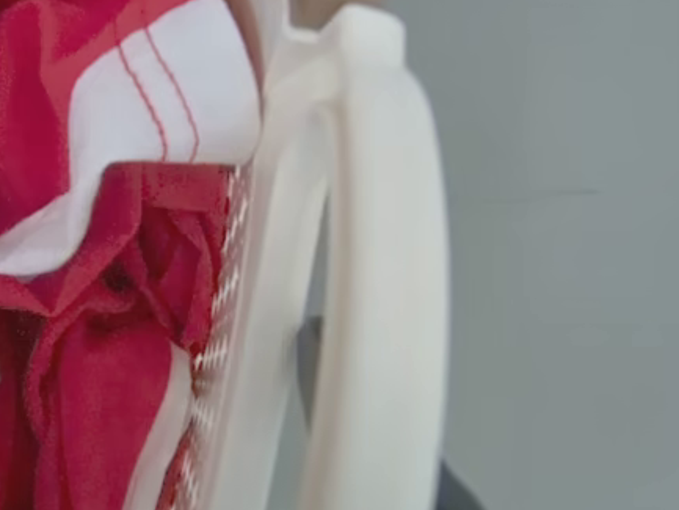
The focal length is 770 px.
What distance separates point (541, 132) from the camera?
24.7 cm

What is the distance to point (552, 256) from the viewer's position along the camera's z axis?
0.797 ft

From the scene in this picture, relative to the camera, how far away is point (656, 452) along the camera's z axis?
23.9 centimetres

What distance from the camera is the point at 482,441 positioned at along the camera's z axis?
233 millimetres

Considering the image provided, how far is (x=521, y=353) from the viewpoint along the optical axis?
238 millimetres

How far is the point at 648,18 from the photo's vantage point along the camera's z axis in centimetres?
25.7

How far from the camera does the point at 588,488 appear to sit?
23.5 cm
